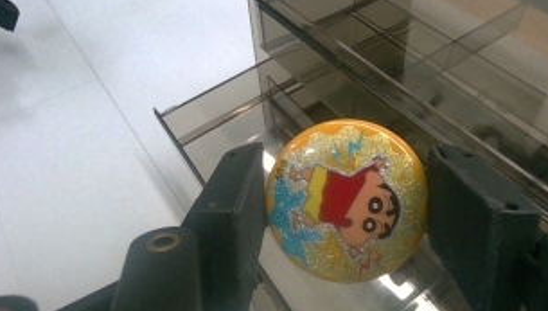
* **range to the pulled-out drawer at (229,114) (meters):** 0.228
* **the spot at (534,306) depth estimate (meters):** 0.063
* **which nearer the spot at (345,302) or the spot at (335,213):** spot at (335,213)
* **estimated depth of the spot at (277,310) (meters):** 0.149
